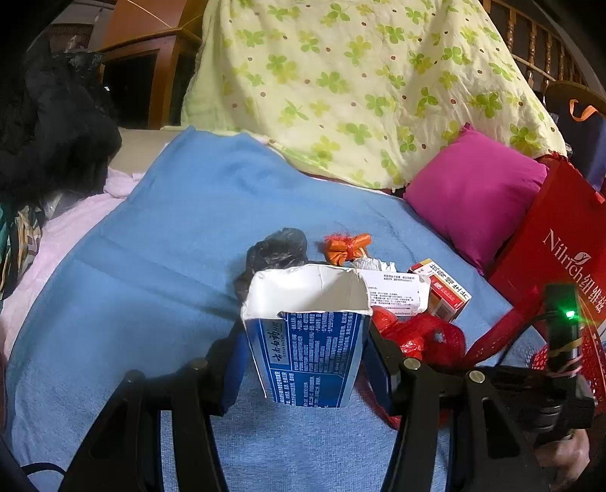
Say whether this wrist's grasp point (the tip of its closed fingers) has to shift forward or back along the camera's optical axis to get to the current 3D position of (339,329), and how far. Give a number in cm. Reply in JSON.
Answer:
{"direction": "back", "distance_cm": 3.6}

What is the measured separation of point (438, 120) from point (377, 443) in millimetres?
901

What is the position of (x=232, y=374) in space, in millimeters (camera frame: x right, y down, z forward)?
(-27, 44, 79)

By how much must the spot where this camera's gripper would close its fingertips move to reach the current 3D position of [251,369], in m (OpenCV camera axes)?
(-0.042, 0.057, 0.044)

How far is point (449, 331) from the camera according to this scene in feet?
0.523

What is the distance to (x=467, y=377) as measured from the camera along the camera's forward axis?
0.061 meters

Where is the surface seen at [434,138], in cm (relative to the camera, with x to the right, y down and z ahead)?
(47.4, -43.6, 65.2)

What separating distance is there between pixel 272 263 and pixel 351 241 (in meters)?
0.143

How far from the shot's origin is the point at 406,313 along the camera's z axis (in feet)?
0.680

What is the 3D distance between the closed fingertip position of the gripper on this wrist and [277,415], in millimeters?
86

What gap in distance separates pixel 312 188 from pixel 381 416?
487mm

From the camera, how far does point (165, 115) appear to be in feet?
1.950

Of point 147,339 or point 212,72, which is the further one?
point 212,72

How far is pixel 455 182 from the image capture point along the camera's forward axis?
464 mm

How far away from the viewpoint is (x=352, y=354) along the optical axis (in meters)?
0.102

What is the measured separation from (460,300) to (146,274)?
1.165 feet

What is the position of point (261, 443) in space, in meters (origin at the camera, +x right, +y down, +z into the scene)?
(-0.029, 0.131, 0.126)

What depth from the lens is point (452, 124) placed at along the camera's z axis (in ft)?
1.887

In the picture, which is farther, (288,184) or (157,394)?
(288,184)

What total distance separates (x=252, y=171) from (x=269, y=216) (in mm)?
160

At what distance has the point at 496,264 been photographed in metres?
0.379

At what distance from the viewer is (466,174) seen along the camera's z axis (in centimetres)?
44.3

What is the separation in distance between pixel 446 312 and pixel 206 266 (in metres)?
0.278

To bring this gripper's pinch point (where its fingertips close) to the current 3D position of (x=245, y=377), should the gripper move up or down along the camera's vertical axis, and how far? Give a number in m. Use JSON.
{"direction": "down", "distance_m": 0.060}

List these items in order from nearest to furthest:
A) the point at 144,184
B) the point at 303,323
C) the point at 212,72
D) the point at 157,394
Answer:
the point at 157,394 → the point at 303,323 → the point at 144,184 → the point at 212,72

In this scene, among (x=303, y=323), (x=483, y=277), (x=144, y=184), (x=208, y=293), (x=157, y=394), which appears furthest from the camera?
(x=483, y=277)

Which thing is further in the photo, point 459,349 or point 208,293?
point 208,293
